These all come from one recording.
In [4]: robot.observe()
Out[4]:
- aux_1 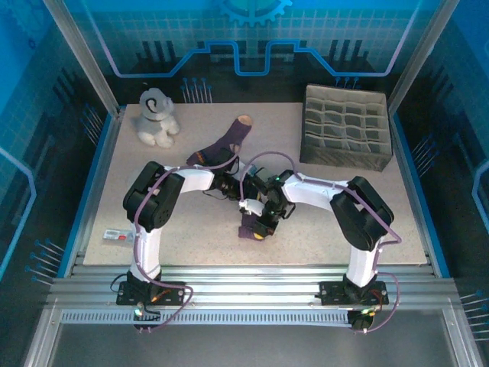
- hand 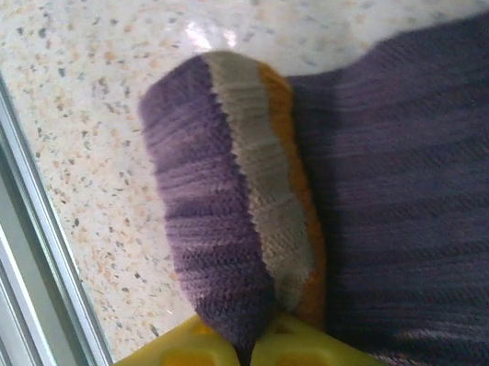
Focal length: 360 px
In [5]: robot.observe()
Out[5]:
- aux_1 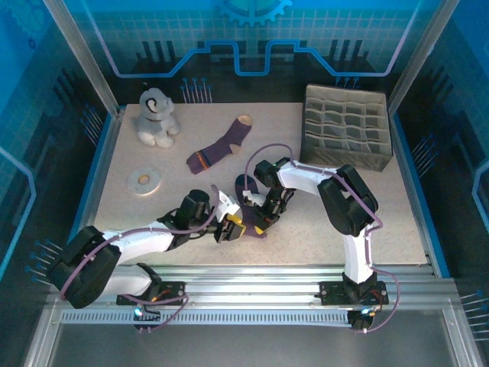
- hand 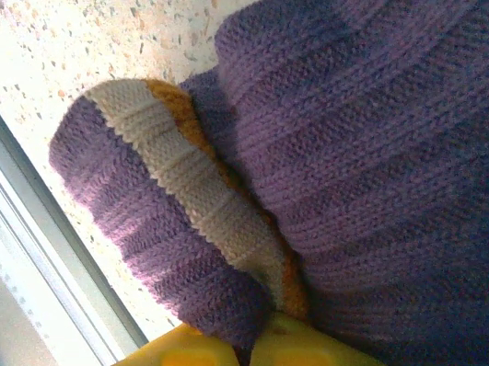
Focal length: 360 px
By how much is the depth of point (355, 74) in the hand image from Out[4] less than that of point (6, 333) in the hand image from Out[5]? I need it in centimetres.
30.3
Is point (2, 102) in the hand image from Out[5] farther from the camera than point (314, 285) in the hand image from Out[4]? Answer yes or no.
Yes
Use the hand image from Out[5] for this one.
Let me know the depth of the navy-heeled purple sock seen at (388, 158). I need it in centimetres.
5.7
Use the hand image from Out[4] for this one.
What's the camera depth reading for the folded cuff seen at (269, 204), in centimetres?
7.7
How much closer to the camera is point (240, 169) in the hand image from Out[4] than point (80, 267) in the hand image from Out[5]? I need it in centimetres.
13.6
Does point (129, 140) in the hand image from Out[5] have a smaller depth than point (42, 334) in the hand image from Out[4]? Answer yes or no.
Yes
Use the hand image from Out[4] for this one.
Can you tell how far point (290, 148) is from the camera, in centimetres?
8.6
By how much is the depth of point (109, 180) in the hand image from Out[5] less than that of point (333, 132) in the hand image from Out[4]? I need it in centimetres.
2.5
